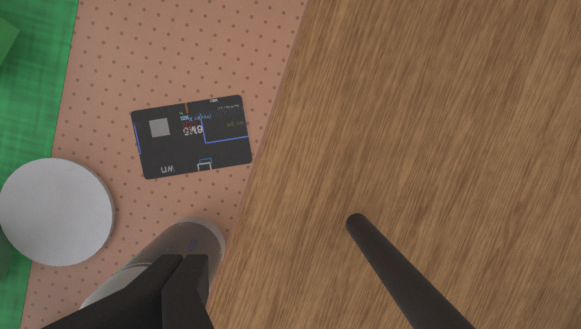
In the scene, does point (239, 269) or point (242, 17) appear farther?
point (239, 269)

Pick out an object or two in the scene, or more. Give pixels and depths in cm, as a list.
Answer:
- card (192, 136): 23.4 cm
- coaster (56, 211): 23.4 cm

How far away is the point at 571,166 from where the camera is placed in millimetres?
1194

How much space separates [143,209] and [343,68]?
101.3 centimetres

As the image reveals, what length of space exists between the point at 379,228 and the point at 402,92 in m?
0.53

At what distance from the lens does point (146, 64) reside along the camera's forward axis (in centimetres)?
22.8

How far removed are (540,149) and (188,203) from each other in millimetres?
1418

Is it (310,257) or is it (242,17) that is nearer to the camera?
(242,17)

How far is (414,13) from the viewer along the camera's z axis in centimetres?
110.7

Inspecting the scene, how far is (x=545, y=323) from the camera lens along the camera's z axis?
126.8 centimetres

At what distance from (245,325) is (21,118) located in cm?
120.6

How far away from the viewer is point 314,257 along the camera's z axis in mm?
1199

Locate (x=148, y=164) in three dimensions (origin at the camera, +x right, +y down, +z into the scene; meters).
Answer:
(-0.111, 0.000, 0.236)

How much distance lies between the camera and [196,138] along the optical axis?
0.770 feet

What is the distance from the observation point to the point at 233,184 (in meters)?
0.24

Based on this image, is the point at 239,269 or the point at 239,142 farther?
the point at 239,269

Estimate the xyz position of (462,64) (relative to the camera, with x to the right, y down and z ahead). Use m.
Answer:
(0.647, -0.374, 1.134)

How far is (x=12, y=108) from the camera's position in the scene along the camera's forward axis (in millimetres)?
228
